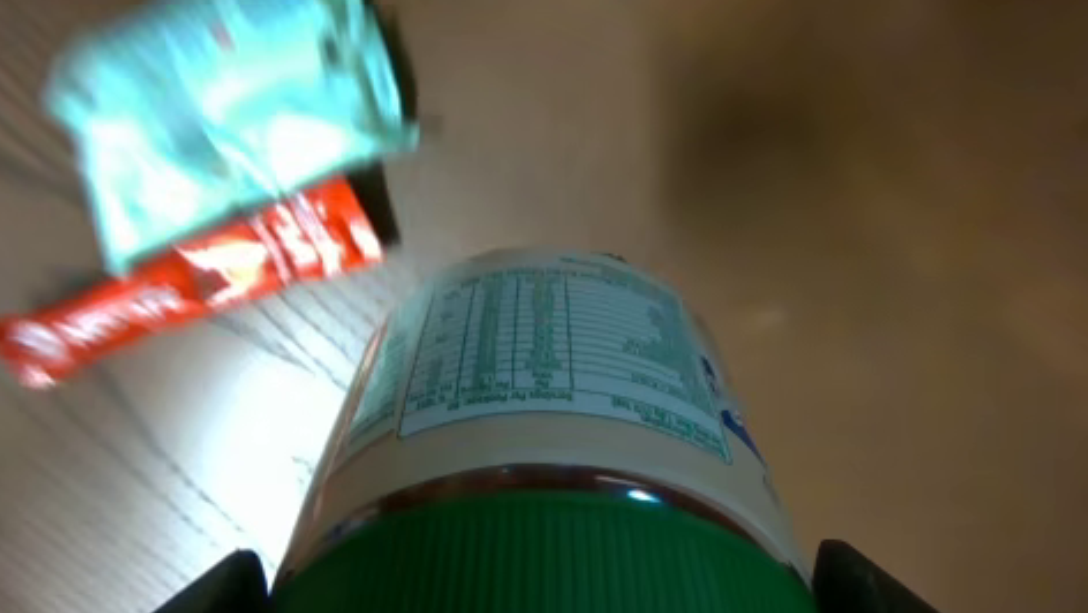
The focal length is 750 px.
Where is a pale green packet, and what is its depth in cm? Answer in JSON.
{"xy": [224, 95], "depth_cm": 25.2}
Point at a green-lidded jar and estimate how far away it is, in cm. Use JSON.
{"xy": [542, 598], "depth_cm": 6.1}
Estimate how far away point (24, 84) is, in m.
0.281
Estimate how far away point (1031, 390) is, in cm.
28.9
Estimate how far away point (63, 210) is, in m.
0.290
